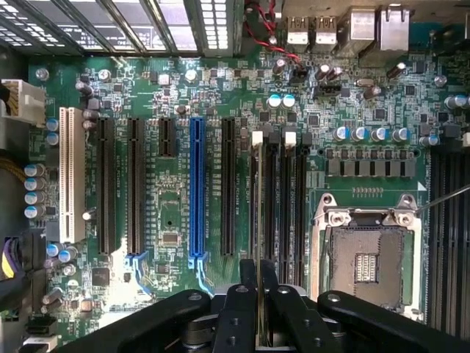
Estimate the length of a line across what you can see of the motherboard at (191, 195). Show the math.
Physical span ≈ 26.3 cm
Edge pixels: (43, 200), (429, 189)
Apparent span = √((429 - 43)² + (200 - 189)²) = 386 px
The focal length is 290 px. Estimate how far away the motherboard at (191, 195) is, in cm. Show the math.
Depth = focal length × physical span / apparent span = 290 × 26.3 / 386 = 19.8 cm
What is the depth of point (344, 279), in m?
0.197
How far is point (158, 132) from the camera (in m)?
0.195
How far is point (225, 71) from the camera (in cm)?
19.5
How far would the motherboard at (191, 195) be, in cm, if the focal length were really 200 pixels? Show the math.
Depth = focal length × physical span / apparent span = 200 × 26.3 / 386 = 13.6 cm
